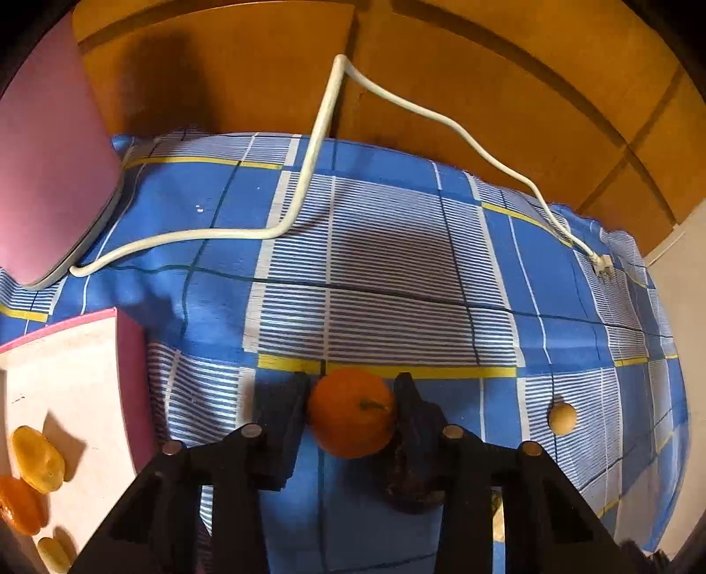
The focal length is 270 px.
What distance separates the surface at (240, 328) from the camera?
Maybe 12.8 cm.

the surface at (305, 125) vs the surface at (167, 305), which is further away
The farther one is the surface at (305, 125).

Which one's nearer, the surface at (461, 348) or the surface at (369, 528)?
The surface at (369, 528) is closest.

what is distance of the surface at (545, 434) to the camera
It's about 14.2 cm away.

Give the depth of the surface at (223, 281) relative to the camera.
It's about 13.8 cm away.

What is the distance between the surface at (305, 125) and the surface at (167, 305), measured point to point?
~21.9 cm

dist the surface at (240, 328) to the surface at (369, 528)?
I get 12.0 cm.

